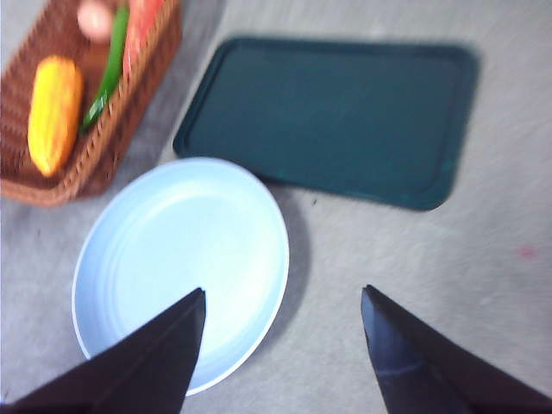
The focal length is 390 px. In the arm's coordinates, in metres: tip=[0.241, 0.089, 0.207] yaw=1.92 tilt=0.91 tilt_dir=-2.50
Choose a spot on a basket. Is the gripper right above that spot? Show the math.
Basket: pixel (98, 151)
Where the gripper would land: (370, 363)
Gap right in the image ≈ -0.216 m
Gap up in the image ≈ 0.178 m
Image right, in the arm's axes = (cos(yaw), sin(yaw)) = (cos(1.92), sin(1.92)) = (-0.342, 0.940)
Image up, in the arm's axes = (-sin(yaw), cos(yaw)) = (-0.940, -0.342)
Move = gap right × image right + gap up × image up = -0.216 × (-0.342, 0.940) + 0.178 × (-0.940, -0.342) = (-0.093, -0.264) m
Goal = tip + move = (0.241, 0.089) + (-0.093, -0.264) = (0.148, -0.175) m
Distance to move = √((-0.093)² + (-0.264)²) = 0.280 m
Lined up (within 0.02 m)? 0.280 ≥ 0.02, so no
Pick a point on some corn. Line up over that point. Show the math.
Corn: pixel (58, 88)
Where the gripper would land: (370, 363)
Gap right in the image ≈ -0.289 m
Gap up in the image ≈ 0.270 m
Image right, in the arm's axes = (cos(yaw), sin(yaw)) = (cos(1.92), sin(1.92)) = (-0.342, 0.940)
Image up, in the arm's axes = (-sin(yaw), cos(yaw)) = (-0.940, -0.342)
Move = gap right × image right + gap up × image up = -0.289 × (-0.342, 0.940) + 0.270 × (-0.940, -0.342) = (-0.155, -0.364) m
Goal = tip + move = (0.241, 0.089) + (-0.155, -0.364) = (0.086, -0.275) m
Distance to move = √((-0.155)² + (-0.364)²) = 0.396 m
Lined up already (within 0.02 m)? 0.396 ≥ 0.02, so no
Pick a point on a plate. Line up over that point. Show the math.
Plate: pixel (196, 223)
Where the gripper would land: (370, 363)
Gap right in the image ≈ -0.147 m
Gap up in the image ≈ 0.124 m
Image right, in the arm's axes = (cos(yaw), sin(yaw)) = (cos(1.92), sin(1.92)) = (-0.342, 0.940)
Image up, in the arm's axes = (-sin(yaw), cos(yaw)) = (-0.940, -0.342)
Move = gap right × image right + gap up × image up = -0.147 × (-0.342, 0.940) + 0.124 × (-0.940, -0.342) = (-0.066, -0.181) m
Goal = tip + move = (0.241, 0.089) + (-0.066, -0.181) = (0.175, -0.092) m
Distance to move = √((-0.066)² + (-0.181)²) = 0.193 m
Lined up already (within 0.02 m)? 0.193 ≥ 0.02, so no
